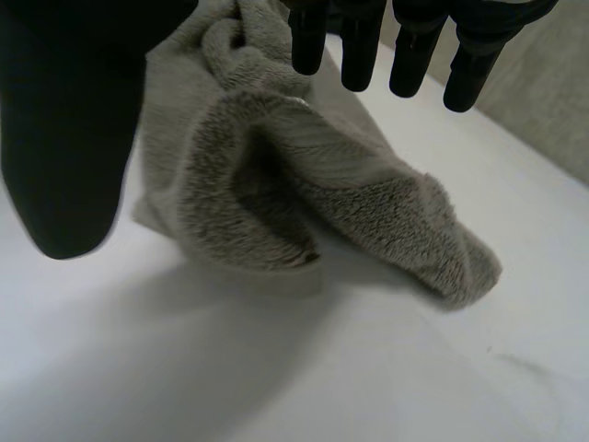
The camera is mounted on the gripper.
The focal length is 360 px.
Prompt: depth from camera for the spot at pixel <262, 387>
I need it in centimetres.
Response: Maybe 16.6 centimetres.

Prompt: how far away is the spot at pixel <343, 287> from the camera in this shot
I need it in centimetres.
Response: It's roughly 21.5 centimetres from the lens.

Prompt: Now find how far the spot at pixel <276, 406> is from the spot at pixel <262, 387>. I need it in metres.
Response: The distance is about 0.010 metres.

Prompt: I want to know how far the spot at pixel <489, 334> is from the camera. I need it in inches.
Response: It's about 9.2 inches away.

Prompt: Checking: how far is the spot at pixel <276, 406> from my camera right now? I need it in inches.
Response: 6.4 inches from the camera.

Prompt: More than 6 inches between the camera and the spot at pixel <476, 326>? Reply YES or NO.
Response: YES

